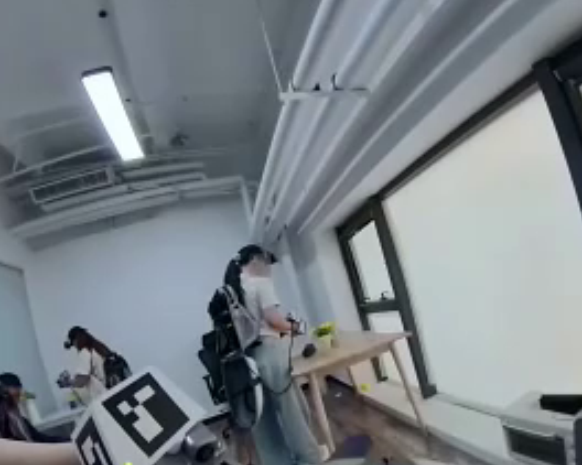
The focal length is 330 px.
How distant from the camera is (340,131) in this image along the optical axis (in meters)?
1.908

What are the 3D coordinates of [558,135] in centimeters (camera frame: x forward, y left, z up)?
(98.1, -95.9, 41.3)

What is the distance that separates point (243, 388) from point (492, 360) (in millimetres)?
1538

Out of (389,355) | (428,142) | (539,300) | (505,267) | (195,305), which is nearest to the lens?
(539,300)

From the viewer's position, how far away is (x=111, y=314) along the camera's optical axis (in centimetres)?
374.2

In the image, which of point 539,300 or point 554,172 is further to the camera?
point 539,300

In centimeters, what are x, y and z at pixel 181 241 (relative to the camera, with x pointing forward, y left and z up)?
(409.5, 130.6, -8.5)

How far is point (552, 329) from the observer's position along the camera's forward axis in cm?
116.2

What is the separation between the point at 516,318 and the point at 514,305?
0.238 feet

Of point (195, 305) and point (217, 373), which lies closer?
point (217, 373)

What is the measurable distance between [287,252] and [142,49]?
8.432ft

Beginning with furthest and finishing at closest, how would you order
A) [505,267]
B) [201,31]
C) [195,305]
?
[195,305] > [201,31] > [505,267]

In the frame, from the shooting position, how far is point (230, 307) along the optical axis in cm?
201.8

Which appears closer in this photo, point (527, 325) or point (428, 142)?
point (527, 325)

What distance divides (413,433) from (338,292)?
159.8 cm

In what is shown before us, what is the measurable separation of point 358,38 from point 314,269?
2556 millimetres

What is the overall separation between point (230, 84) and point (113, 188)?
1650mm

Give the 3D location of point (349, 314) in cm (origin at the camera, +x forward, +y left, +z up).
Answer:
(320.9, -56.3, -80.8)

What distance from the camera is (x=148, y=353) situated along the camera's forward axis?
3693mm

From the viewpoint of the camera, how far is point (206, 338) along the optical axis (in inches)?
147.02

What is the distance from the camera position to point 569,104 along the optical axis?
939 mm

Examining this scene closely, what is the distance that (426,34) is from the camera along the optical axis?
122.1 cm

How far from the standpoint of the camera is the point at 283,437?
6.538 feet
